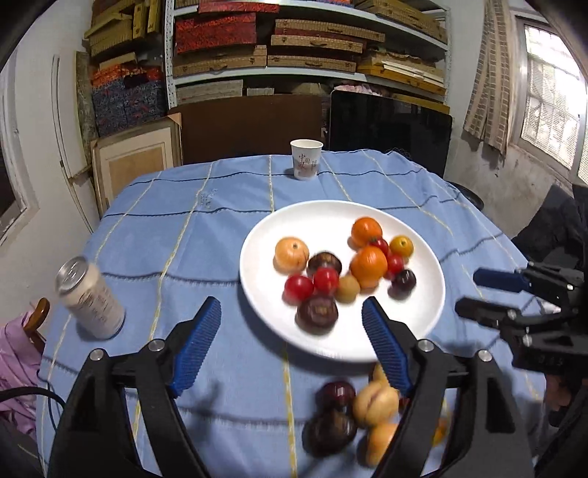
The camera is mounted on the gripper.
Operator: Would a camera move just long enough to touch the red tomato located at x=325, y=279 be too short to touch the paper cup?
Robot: Yes
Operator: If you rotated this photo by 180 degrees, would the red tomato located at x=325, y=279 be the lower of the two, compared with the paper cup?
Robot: No
